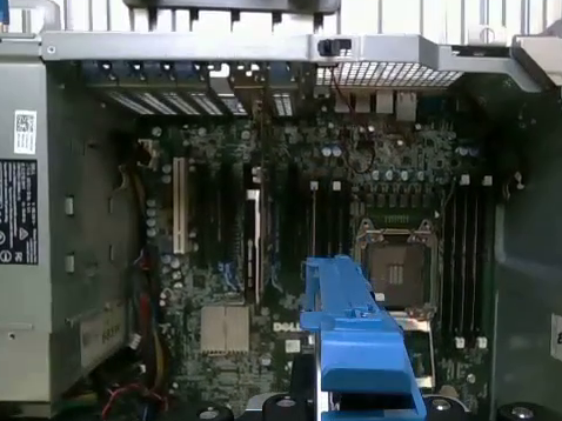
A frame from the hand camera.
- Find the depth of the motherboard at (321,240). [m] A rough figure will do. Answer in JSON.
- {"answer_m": 0.42}
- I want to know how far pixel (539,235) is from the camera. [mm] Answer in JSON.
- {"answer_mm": 349}
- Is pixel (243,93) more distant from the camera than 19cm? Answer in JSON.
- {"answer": true}
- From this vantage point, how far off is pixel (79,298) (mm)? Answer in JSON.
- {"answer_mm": 330}
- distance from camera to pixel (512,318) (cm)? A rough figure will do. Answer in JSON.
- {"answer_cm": 39}
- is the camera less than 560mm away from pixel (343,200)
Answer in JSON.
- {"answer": true}
